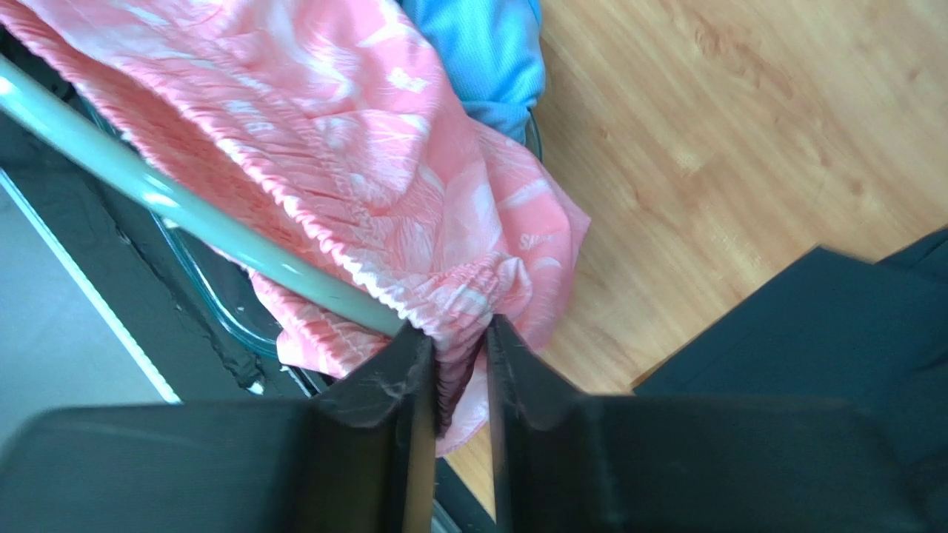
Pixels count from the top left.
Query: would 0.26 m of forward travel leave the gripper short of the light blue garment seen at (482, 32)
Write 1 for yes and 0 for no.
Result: 0
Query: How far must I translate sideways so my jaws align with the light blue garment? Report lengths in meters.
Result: 0.008 to the right
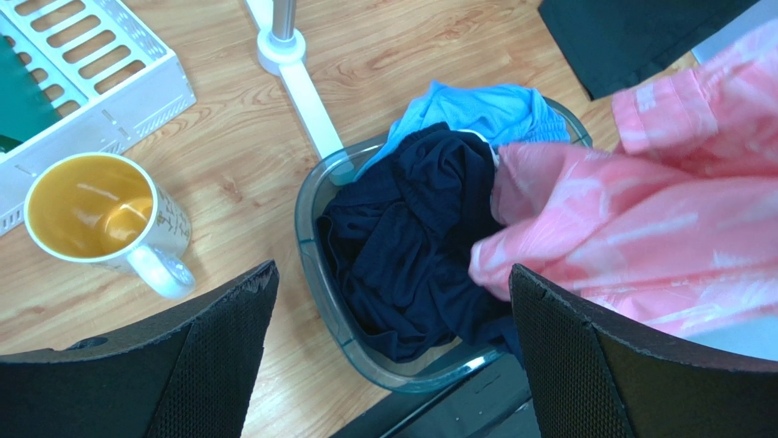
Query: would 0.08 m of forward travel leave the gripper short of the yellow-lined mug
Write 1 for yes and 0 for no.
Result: 1
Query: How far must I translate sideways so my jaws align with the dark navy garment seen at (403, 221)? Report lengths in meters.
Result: 0.009 to the right
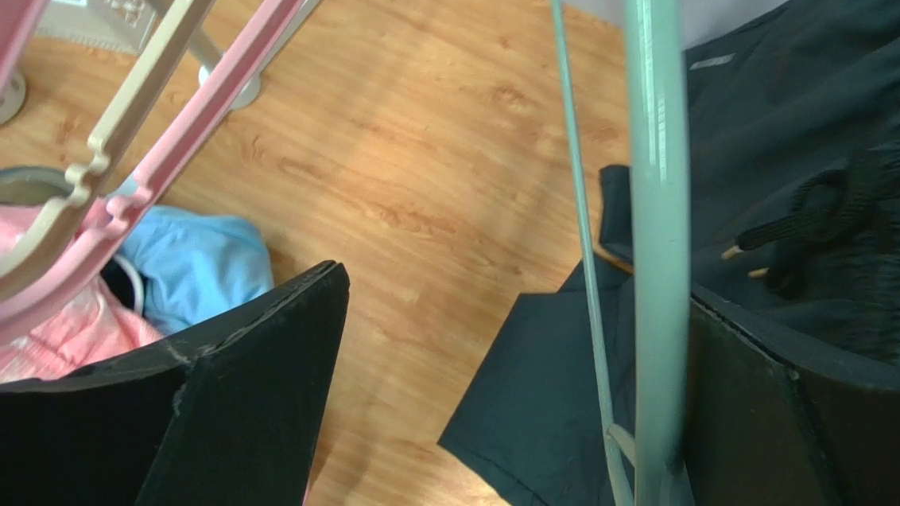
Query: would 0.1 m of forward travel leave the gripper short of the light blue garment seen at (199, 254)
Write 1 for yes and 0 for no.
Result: 1
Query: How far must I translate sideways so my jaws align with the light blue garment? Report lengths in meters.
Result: 0.263 to the left
